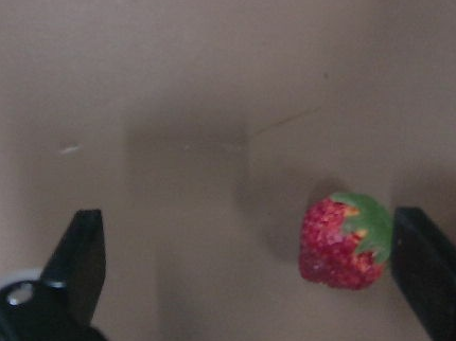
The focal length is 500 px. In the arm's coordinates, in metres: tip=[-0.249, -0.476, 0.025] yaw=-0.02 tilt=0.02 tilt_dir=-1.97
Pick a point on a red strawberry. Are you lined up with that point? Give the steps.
Red strawberry: pixel (345, 243)
Where the gripper would land: (243, 196)
Error right in the image ≈ 0.031 m
Error up in the image ≈ -0.004 m
Image right, in the arm's axes = (cos(yaw), sin(yaw)) = (cos(-0.02), sin(-0.02)) = (1.000, -0.020)
Image up, in the arm's axes = (-sin(yaw), cos(yaw)) = (0.020, 1.000)
Move = error right × image right + error up × image up = 0.031 × (1.000, -0.020) + (-0.004) × (0.020, 1.000) = (0.031, -0.005) m
New position = tip + move = (-0.249, -0.476) + (0.031, -0.005) = (-0.218, -0.481) m
Distance to move = √(0.031² + (-0.005)²) = 0.031 m
Lined up (within 0.02 m)? 0.031 ≥ 0.02, so no
